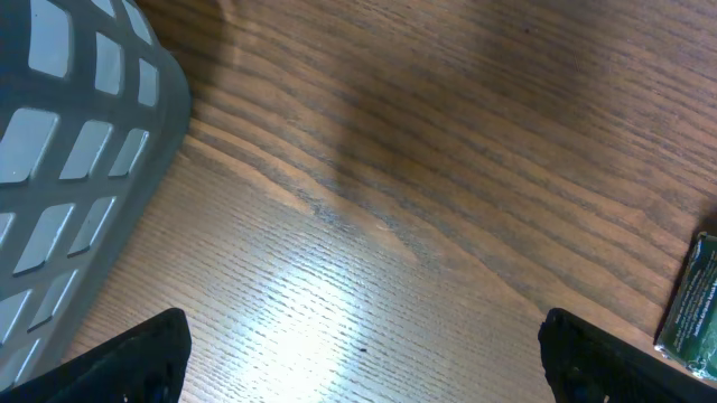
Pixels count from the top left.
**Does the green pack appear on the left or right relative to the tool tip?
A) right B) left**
A)

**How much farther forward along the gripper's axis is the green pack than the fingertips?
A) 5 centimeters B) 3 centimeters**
A)

